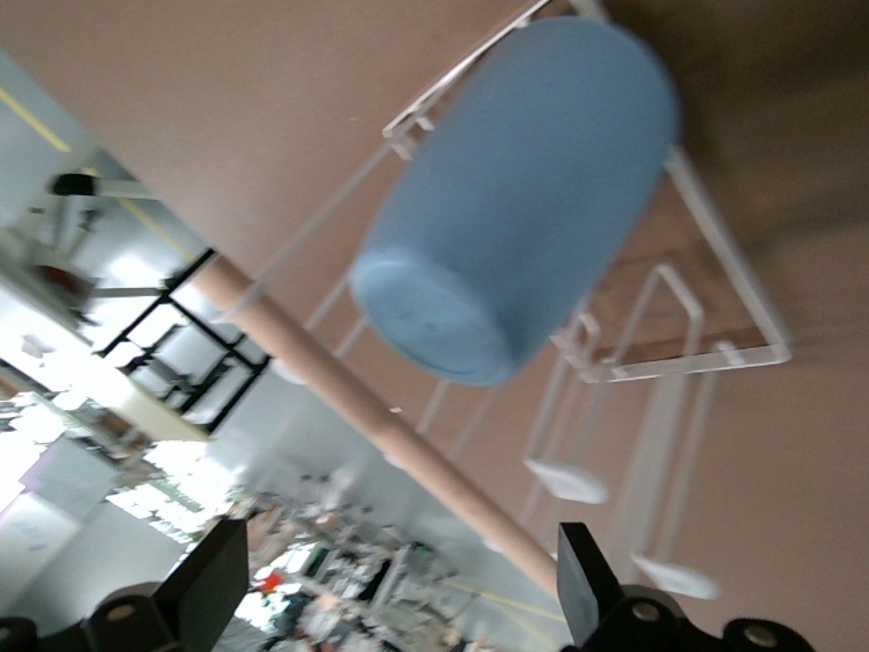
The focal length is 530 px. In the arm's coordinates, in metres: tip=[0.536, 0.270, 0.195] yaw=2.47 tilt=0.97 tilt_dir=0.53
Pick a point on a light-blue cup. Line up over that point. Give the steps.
Light-blue cup: at (523, 196)
Where the gripper would land: (594, 170)
Error right in the picture ≈ -0.003 m
Error up in the picture ≈ 0.064 m (measured parallel to the ground, though from here the point appears below the landing spot)
Picture right, in the arm's axes = (cos(yaw), sin(yaw)) = (cos(2.47), sin(2.47)) = (-0.783, 0.622)
Picture up, in the arm's axes = (-sin(yaw), cos(yaw)) = (-0.622, -0.783)
Move = error right · picture right + error up · picture up = -0.003 · (-0.783, 0.622) + 0.064 · (-0.622, -0.783) = (-0.037, -0.052) m
Goal = tip + move = (0.536, 0.270) + (-0.037, -0.052) = (0.499, 0.218) m
Length of the move = √((-0.037)² + (-0.052)²) = 0.064 m
Lined up before moving (within 0.02 m)? 0.064 ≥ 0.02, so no
